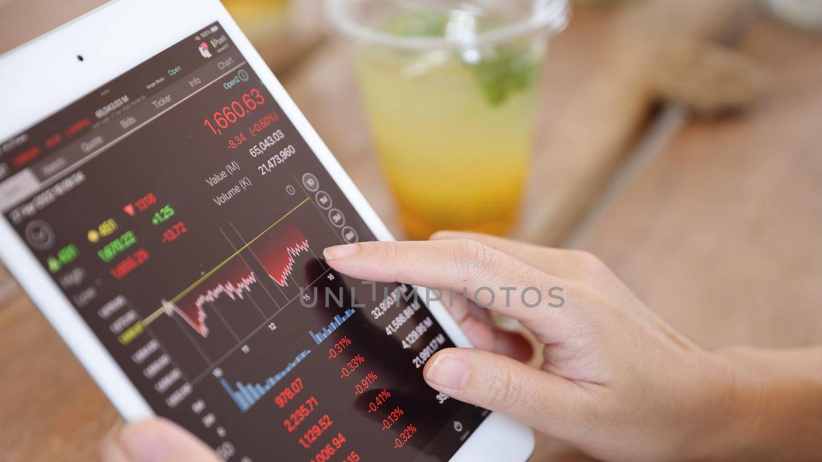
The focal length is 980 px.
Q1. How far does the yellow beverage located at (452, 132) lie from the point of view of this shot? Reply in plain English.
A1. The camera is separated from the yellow beverage located at (452, 132) by 42.5 centimeters.

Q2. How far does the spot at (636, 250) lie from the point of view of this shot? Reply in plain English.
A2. The camera is separated from the spot at (636, 250) by 48.4 centimeters.

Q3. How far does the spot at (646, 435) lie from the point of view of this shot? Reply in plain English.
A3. The camera is separated from the spot at (646, 435) by 34.4 centimeters.

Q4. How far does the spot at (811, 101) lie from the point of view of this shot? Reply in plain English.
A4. The camera is separated from the spot at (811, 101) by 56.7 centimeters.

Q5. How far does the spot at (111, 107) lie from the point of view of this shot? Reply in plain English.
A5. The camera is separated from the spot at (111, 107) by 30.3 centimeters.

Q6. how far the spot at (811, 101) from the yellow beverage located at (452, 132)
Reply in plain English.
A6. The spot at (811, 101) and the yellow beverage located at (452, 132) are 25.7 centimeters apart.

